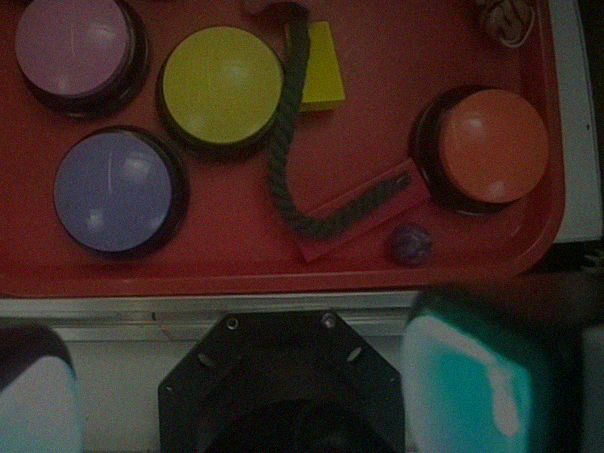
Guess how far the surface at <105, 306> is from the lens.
27.7cm
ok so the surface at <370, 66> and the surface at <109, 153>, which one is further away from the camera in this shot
The surface at <370, 66>
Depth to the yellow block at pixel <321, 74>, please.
28.0cm
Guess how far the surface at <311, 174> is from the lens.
29.4cm
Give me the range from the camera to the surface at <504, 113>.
27.8cm
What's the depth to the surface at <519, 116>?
27.9cm
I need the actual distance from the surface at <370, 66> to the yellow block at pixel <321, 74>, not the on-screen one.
4.0cm
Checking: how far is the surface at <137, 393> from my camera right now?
28.2cm
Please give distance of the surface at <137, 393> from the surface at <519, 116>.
30.4cm
